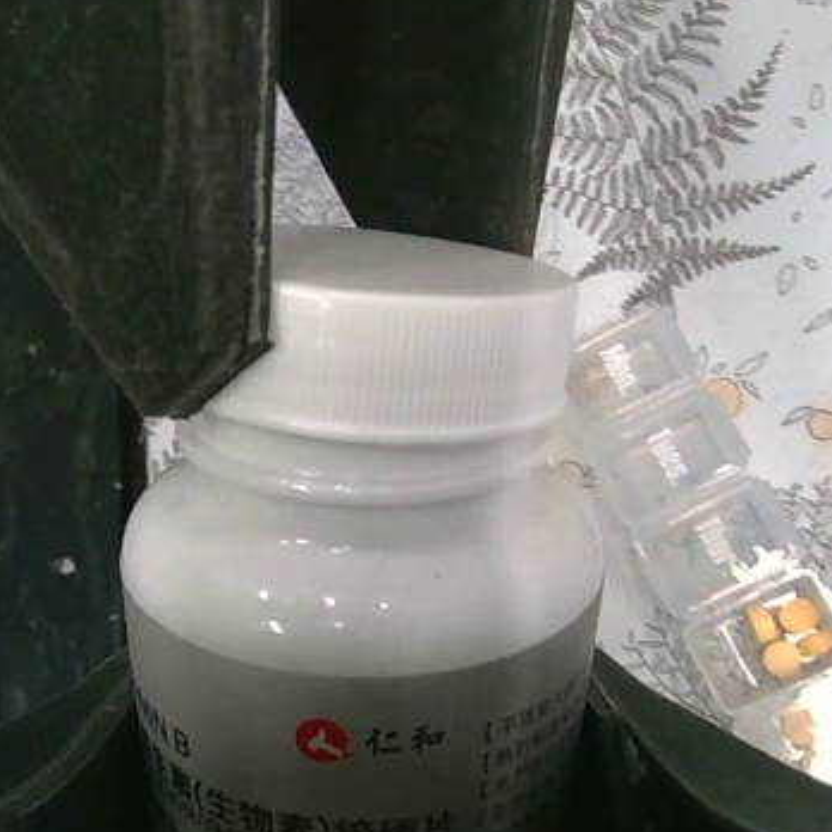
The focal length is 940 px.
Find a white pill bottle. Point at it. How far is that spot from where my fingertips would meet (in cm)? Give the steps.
Where the fingertips would meet: pixel (365, 633), depth ~ 14.9 cm
White pill bottle: pixel (364, 563), depth ~ 8.2 cm
Ahead = object depth - fingertip depth = 8.2 - 14.9 = -6.7 cm
Right of the fingertips ~ 0.1 cm
Down from the fingertips ~ -1.5 cm
Straight-line distance = sqrt(ahead**2 + right**2 + down**2) = sqrt((-6.7)**2 + 0.1**2 + (-1.5)**2) = 6.9 cm
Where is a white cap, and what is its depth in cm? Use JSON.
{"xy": [407, 340], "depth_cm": 7.5}
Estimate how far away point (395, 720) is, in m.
0.082
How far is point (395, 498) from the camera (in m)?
0.080
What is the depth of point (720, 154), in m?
0.295
